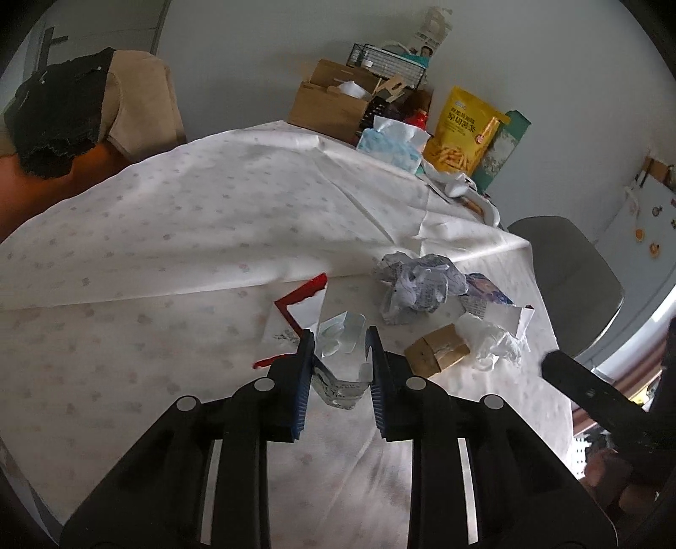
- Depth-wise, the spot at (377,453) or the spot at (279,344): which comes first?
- The spot at (377,453)
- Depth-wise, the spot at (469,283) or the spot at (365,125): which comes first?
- The spot at (469,283)
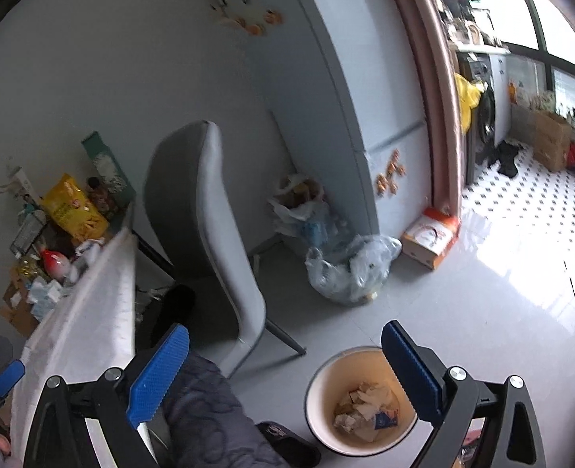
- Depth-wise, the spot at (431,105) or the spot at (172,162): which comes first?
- The spot at (172,162)
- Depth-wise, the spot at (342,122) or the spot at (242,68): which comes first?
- The spot at (342,122)
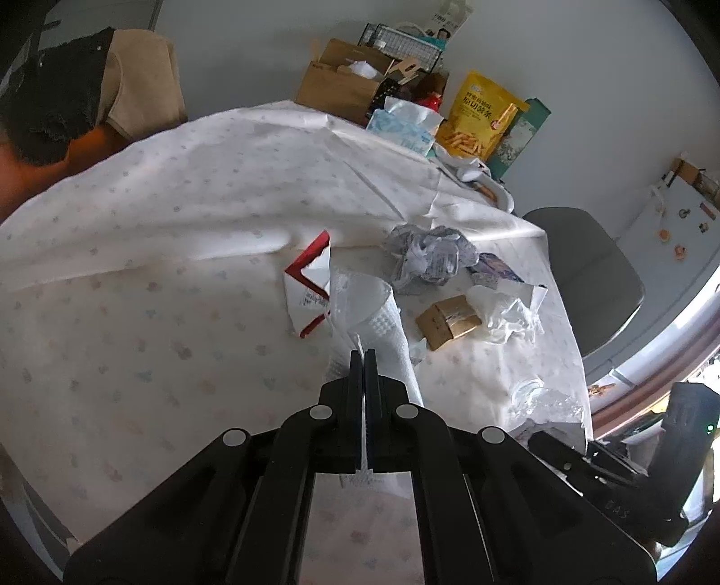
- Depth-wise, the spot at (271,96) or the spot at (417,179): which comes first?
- The spot at (417,179)
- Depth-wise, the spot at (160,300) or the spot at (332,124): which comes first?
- The spot at (160,300)
